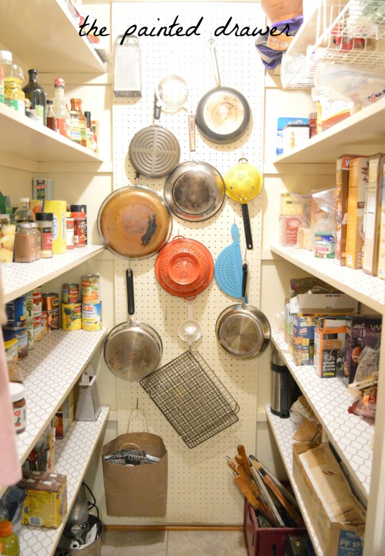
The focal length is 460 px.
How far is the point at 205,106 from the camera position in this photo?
2043 mm

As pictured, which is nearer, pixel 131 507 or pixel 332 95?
pixel 332 95

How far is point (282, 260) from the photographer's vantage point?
86.8 inches

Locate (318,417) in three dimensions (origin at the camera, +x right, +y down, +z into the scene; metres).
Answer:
(0.36, 0.40, 1.32)

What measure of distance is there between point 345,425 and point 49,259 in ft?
3.49

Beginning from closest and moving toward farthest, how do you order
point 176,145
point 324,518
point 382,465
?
point 382,465 → point 324,518 → point 176,145

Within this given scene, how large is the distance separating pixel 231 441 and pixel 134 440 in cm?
48

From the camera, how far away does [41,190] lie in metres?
2.07

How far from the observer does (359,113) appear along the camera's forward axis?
3.42ft

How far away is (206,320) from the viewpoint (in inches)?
87.0

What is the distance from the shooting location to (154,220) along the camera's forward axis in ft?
6.88

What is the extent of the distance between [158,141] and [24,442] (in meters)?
1.40

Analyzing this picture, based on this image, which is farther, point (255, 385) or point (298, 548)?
point (255, 385)

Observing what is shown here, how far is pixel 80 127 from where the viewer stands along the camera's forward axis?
6.08 feet

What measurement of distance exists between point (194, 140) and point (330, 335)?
3.49ft

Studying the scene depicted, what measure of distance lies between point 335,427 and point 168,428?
1218 mm

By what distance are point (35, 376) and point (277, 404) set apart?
1157mm

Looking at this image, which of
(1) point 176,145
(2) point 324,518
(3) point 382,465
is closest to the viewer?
(3) point 382,465

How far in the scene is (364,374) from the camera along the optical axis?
1.40m

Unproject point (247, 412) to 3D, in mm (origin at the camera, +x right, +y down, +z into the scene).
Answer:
(273, 668, 2271)

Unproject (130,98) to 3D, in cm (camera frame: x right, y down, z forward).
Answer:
(-28, -81, 207)

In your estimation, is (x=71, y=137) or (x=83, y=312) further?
(x=83, y=312)

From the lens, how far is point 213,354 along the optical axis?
223 centimetres
